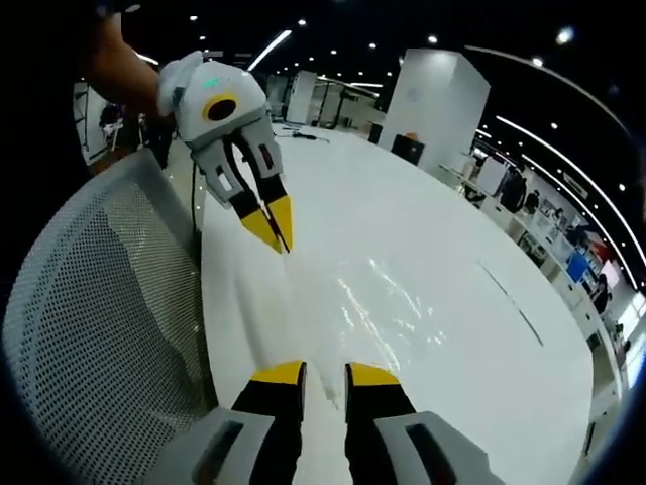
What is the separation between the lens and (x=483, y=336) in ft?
0.836

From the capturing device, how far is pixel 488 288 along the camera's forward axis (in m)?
0.362

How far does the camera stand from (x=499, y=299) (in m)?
0.343

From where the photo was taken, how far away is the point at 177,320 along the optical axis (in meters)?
0.166

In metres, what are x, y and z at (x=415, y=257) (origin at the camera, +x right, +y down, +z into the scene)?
(0.171, 0.001, 0.373)

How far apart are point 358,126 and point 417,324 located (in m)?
5.311

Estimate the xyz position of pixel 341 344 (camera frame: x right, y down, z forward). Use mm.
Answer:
(19, 92, 212)

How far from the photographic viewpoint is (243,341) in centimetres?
18.7

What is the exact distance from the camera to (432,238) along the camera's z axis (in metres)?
0.453

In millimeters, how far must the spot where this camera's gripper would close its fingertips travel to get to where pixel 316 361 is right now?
81

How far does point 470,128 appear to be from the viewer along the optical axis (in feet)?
6.117

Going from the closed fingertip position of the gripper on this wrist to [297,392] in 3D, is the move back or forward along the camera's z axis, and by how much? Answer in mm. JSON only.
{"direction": "back", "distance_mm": 54}

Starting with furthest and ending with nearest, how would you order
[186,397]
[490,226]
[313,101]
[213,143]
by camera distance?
[313,101], [490,226], [213,143], [186,397]

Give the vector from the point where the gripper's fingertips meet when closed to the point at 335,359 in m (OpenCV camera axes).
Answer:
(0.001, 0.048, 0.069)

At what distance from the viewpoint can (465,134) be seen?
1.912 meters

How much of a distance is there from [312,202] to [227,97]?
1.052 feet

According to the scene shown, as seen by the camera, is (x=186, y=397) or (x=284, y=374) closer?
(x=284, y=374)

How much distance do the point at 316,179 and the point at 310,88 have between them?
5028 millimetres

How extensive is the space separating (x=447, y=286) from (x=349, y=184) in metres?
0.383

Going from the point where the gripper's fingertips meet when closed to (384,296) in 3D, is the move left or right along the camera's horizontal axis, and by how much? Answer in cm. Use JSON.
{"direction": "right", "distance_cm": 7.1}

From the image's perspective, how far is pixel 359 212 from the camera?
1.474 feet

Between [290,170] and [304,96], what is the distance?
4941 millimetres

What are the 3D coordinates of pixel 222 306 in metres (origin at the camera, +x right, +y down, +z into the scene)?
(-0.109, 0.054, 0.208)

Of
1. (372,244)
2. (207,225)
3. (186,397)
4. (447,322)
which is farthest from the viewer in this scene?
(372,244)

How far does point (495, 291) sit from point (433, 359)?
0.293 metres

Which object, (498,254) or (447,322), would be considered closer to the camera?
(447,322)

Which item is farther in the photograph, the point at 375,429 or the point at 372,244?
the point at 372,244
